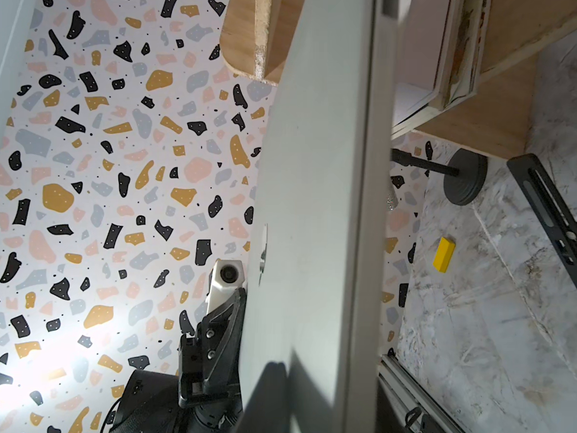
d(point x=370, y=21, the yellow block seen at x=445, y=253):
63.7 centimeters
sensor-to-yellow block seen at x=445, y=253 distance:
61.8 centimeters
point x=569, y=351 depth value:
36.0 centimeters
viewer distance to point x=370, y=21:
6.1 centimeters
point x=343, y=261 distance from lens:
6.4 centimeters
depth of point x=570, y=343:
36.0 centimeters
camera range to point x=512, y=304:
45.2 centimeters
